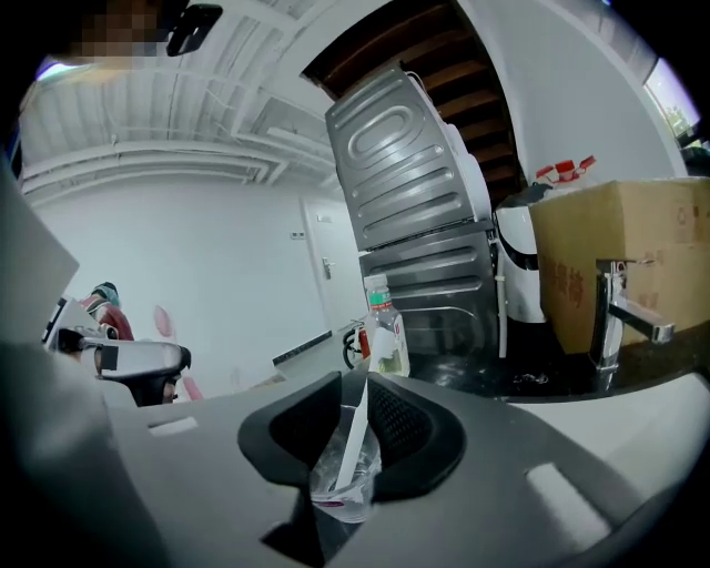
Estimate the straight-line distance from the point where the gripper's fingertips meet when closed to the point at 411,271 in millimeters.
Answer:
546

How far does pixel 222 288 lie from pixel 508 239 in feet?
7.977

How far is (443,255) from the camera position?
511 millimetres

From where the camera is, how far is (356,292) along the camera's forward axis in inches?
109.73

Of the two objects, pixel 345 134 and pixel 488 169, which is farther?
pixel 488 169

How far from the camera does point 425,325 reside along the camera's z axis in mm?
603

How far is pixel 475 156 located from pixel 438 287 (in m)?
1.742

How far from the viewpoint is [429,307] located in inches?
22.78

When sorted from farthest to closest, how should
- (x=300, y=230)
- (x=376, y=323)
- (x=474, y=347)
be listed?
(x=300, y=230) → (x=474, y=347) → (x=376, y=323)

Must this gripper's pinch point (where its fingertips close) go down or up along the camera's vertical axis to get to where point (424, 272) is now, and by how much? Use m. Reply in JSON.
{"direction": "up", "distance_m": 0.106}

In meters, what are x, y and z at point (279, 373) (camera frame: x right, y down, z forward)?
(-0.835, 0.932, 1.605)

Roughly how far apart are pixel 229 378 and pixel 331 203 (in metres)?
2.804

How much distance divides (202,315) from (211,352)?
36.0cm

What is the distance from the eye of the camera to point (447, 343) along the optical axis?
0.557m

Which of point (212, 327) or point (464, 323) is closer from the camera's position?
point (464, 323)

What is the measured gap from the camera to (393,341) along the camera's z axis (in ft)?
0.907

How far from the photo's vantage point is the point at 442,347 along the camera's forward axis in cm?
57.3

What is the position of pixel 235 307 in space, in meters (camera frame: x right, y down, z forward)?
(-1.231, 0.210, 1.492)

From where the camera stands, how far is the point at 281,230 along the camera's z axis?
1.958 metres

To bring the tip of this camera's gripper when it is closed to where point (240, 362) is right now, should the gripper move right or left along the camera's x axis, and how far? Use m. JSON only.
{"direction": "left", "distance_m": 1.179}

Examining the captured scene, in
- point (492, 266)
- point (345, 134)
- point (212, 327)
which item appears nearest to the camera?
point (492, 266)

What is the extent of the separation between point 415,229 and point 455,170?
0.779ft

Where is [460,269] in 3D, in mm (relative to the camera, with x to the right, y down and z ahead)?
(335, -59, 482)

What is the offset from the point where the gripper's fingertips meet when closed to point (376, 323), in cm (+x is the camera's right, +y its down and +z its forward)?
(4.4, 1.1, 18.7)

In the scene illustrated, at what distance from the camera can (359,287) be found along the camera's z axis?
286.5 cm

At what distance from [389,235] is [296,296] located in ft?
5.510

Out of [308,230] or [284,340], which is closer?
[284,340]
